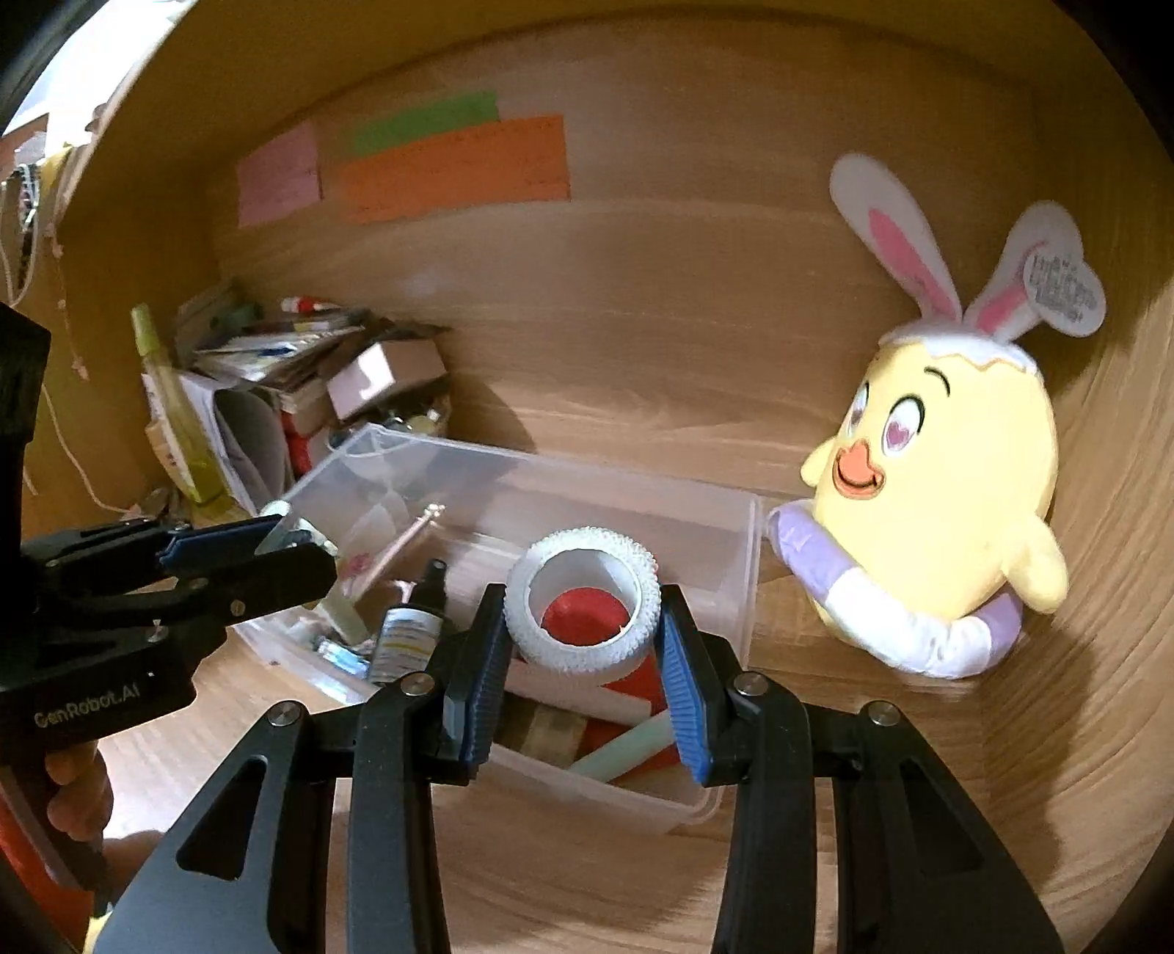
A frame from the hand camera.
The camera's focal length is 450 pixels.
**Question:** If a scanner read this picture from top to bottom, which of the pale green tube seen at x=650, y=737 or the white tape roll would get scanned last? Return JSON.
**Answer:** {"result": "the pale green tube"}

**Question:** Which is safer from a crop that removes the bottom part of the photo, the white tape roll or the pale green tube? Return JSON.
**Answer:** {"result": "the white tape roll"}

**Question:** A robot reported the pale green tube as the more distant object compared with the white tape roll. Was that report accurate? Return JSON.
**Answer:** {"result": "yes"}

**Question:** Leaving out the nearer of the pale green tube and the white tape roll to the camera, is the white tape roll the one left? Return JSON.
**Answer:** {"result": "no"}

